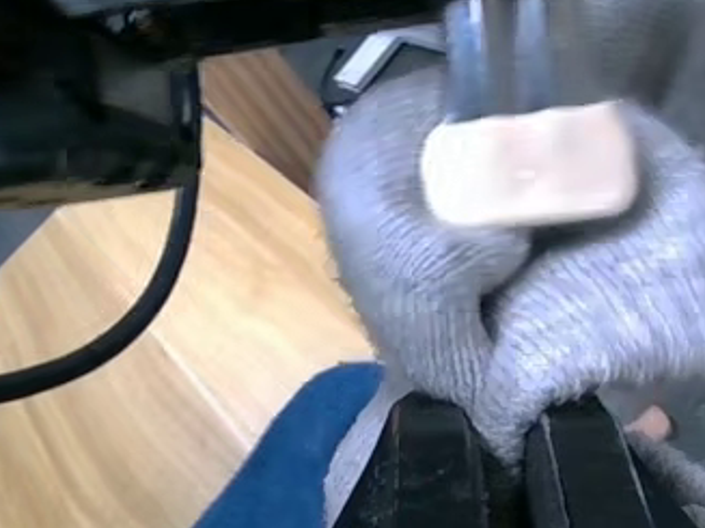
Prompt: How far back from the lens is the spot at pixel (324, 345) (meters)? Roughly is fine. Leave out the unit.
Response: 0.37

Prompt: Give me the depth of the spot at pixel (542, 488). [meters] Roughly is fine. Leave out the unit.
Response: 0.07

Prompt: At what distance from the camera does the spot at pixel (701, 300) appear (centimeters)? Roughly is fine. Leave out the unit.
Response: 8

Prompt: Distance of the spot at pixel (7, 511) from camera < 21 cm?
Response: Nope.

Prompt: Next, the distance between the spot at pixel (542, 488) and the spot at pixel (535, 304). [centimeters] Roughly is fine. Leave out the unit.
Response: 2

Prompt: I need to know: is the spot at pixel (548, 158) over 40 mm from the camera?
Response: Yep.

